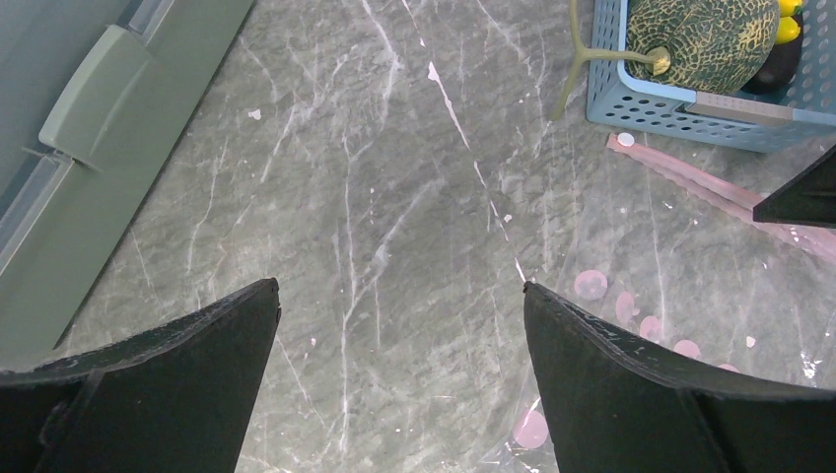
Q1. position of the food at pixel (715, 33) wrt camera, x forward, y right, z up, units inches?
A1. 12.4, 8.8, 6.1

